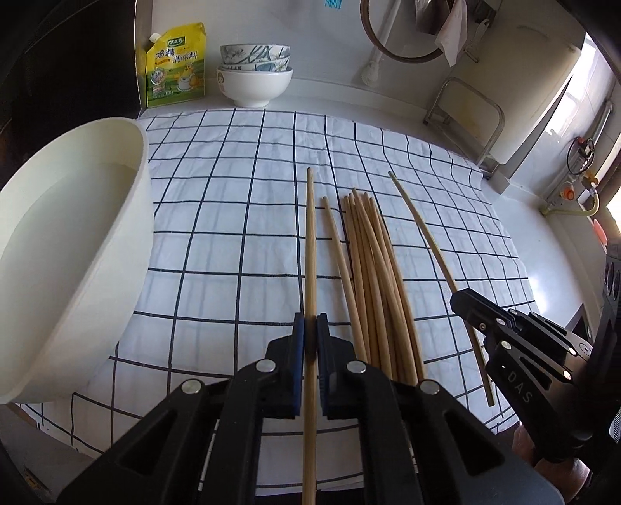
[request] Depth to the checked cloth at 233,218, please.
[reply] Approx. 0.207 meters.
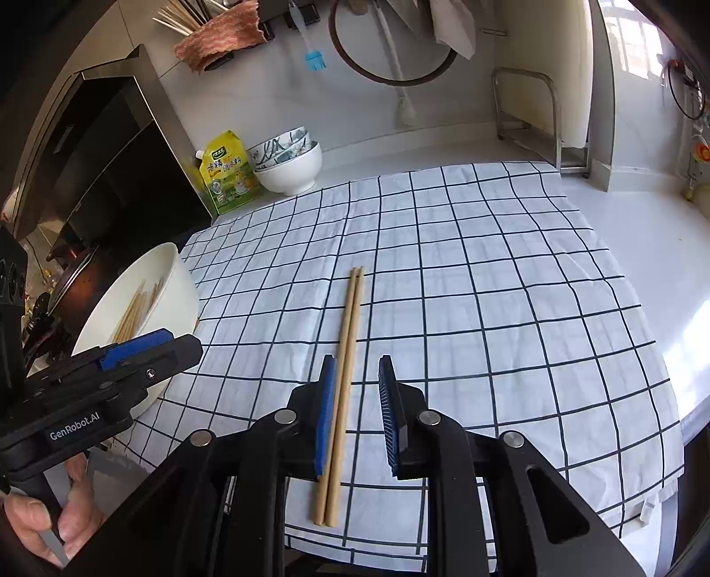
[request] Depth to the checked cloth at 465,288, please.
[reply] Approx. 0.230 meters.
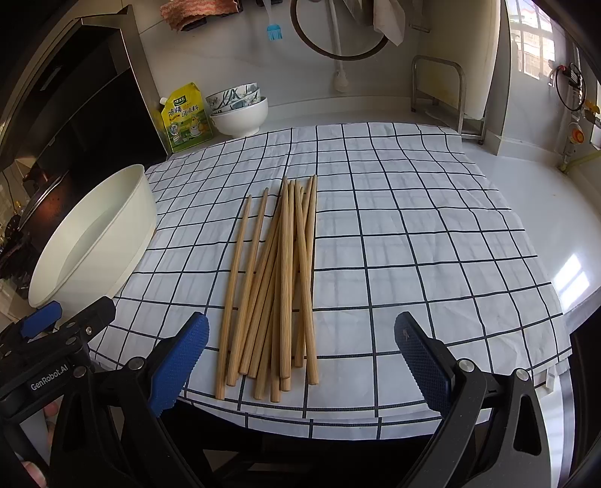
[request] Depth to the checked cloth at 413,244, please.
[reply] Approx. 0.204 meters.
